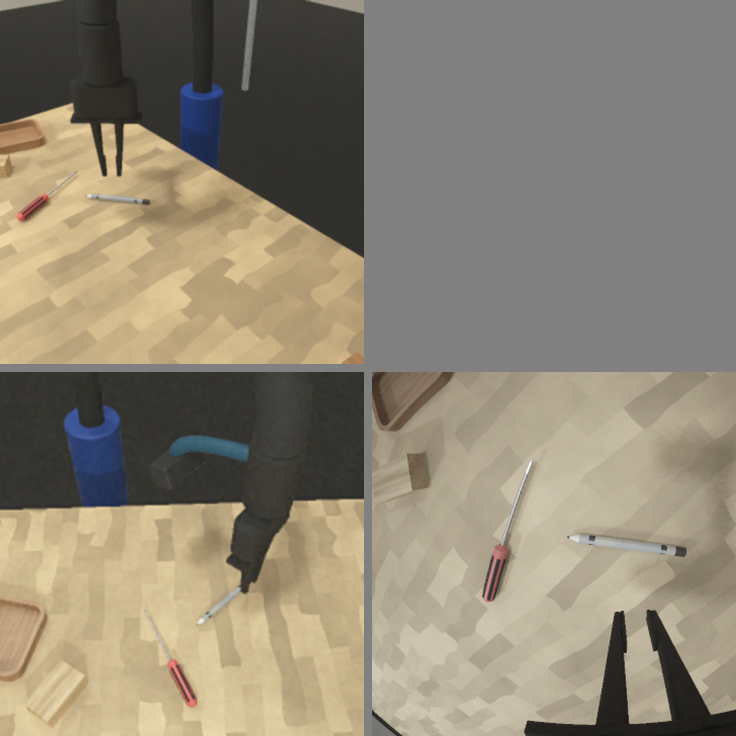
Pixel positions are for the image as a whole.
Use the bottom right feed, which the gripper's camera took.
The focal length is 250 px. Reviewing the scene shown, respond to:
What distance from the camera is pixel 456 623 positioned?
260 mm

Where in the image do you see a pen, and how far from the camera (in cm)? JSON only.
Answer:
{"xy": [629, 545], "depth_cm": 18.5}

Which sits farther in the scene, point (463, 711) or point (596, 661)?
point (463, 711)

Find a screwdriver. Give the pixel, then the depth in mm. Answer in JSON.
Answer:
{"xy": [500, 551], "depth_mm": 205}

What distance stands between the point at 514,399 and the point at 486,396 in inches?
1.02

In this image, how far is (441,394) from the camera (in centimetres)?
18.3

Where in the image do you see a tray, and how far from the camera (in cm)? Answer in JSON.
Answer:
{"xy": [399, 393], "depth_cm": 18.7}

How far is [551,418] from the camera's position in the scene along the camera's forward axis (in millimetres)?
173

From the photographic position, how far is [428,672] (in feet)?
1.018

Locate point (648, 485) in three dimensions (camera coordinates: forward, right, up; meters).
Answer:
(0.175, 0.070, 0.052)

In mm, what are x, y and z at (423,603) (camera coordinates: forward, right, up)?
(262, -154, -55)

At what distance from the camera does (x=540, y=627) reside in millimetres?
237

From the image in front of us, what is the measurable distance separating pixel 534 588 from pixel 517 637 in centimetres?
6.3

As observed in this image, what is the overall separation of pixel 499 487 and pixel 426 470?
7.9 centimetres

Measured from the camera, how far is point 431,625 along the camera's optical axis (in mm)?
271

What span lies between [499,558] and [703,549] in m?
0.171

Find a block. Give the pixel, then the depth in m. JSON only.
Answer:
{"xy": [398, 477], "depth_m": 0.192}

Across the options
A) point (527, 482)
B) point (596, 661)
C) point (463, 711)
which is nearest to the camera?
point (527, 482)

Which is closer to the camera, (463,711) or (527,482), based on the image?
(527,482)

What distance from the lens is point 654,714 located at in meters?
0.256

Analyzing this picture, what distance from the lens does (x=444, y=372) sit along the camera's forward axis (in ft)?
0.538
